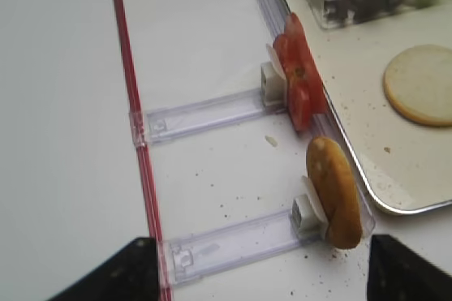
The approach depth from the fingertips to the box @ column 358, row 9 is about 36.8 centimeters.
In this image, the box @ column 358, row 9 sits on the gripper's right.
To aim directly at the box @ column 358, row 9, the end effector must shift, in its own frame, up.
